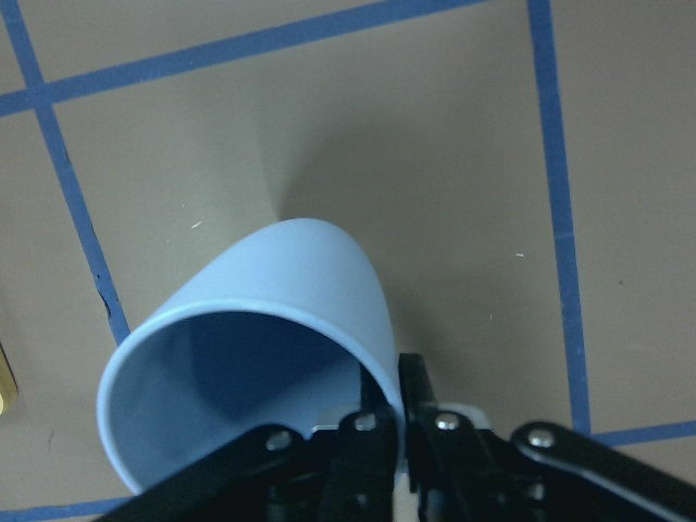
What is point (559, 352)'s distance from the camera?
0.880ft

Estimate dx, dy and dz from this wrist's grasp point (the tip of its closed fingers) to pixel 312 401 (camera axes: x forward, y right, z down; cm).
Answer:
(2.9, -2.8, 1.4)

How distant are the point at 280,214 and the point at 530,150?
124 mm

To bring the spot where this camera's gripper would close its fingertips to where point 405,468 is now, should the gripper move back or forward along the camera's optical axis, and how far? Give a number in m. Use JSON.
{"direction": "back", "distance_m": 0.026}

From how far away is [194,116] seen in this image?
0.799 ft

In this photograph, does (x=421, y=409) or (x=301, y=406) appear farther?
(x=301, y=406)

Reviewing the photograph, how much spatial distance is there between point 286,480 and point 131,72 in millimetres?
212

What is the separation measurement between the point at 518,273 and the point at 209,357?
0.513 ft

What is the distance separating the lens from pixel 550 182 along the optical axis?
0.243 m

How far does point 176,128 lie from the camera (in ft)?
0.806

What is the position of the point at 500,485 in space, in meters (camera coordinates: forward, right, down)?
(0.084, 0.024, 0.037)

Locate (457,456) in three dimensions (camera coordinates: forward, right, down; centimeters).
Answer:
(9.9, 2.0, 3.8)

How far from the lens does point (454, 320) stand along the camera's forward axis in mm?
266

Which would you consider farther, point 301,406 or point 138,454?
point 301,406

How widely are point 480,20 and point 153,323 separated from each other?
0.189 meters

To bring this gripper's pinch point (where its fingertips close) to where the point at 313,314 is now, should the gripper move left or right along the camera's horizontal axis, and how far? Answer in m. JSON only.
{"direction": "left", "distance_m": 0.021}

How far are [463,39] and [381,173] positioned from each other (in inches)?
2.75

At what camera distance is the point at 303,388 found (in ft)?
0.644

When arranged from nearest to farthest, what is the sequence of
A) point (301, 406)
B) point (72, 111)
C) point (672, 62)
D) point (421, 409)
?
point (421, 409)
point (301, 406)
point (672, 62)
point (72, 111)

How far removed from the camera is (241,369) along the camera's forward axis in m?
0.193

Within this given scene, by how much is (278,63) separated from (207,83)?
35 mm

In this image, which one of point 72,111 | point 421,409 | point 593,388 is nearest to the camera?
point 421,409

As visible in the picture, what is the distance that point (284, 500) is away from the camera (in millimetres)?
104

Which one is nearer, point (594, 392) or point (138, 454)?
point (138, 454)

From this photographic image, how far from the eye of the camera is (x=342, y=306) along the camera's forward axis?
13.1 centimetres

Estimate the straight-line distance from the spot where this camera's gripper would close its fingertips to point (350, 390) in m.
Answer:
0.032

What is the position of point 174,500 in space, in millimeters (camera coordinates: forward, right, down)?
(88, -32, 42)
